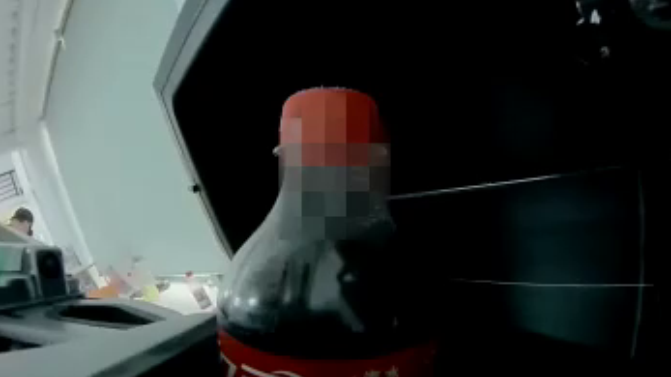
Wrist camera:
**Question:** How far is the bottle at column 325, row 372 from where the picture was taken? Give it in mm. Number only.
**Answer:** 57

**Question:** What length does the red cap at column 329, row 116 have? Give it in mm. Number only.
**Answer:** 26

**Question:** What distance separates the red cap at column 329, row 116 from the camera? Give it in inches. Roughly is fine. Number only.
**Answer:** 3

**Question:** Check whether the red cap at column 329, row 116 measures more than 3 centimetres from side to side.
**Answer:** No.

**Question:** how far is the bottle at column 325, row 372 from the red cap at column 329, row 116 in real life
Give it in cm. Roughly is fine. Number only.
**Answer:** 6

